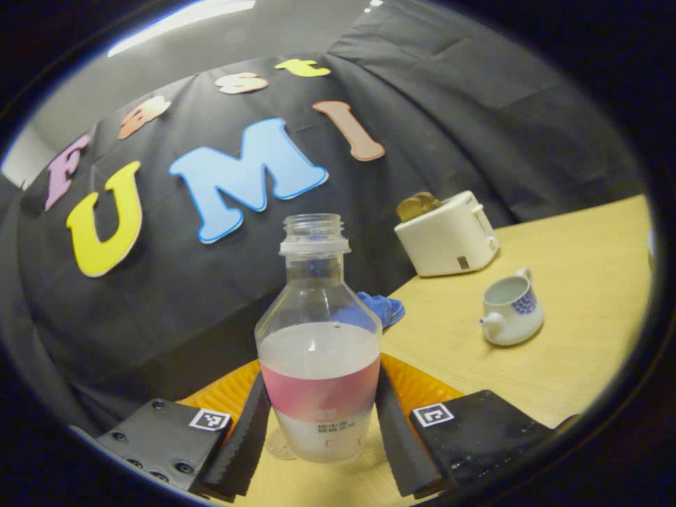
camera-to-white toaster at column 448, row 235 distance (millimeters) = 444
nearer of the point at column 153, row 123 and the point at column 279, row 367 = point at column 279, row 367
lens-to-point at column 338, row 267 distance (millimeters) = 105
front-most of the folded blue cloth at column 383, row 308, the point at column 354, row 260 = folded blue cloth at column 383, row 308
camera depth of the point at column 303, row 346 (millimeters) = 85
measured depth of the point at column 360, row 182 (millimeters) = 636
